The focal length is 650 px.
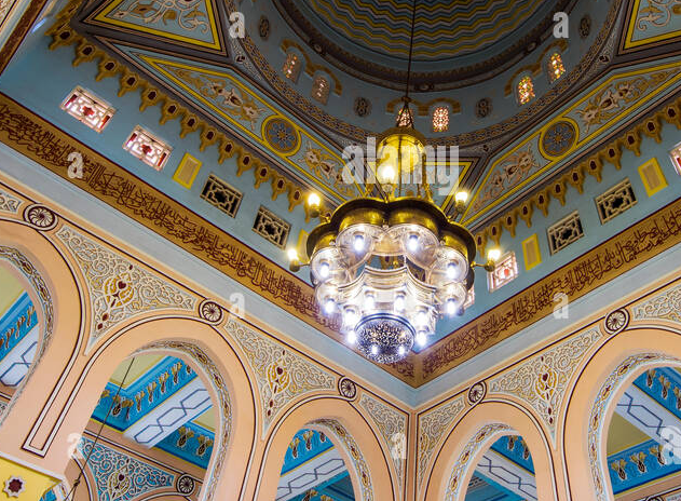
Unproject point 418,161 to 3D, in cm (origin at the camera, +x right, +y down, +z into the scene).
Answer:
(73, -83, 591)

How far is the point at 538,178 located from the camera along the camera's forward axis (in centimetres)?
861

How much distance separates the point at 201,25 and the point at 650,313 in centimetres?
633

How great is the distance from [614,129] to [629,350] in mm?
2891

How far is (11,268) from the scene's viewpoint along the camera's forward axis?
6617 mm

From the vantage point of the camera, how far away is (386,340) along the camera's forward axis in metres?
4.59

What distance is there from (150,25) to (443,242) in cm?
500

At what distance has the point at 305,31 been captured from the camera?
9864 mm

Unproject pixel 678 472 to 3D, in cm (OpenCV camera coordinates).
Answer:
(488, 318, 910)

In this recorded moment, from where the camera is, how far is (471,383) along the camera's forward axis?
8.17 m

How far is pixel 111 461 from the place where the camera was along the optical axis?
33.0ft

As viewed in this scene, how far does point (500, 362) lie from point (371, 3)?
6.10m

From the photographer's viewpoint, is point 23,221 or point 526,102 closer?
point 23,221

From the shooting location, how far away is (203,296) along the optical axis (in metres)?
7.50

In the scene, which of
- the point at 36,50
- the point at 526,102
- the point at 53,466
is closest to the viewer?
the point at 53,466

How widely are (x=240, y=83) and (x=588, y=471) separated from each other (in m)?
6.27

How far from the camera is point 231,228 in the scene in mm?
8150

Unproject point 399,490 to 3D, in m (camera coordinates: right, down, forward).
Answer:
(0.74, 2.87, 7.93)

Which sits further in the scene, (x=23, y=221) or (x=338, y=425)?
(x=338, y=425)

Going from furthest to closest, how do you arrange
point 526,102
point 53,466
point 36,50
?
point 526,102, point 36,50, point 53,466

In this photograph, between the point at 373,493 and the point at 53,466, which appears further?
the point at 373,493

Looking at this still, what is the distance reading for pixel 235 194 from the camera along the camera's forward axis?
8425 millimetres

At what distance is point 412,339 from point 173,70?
5.20m
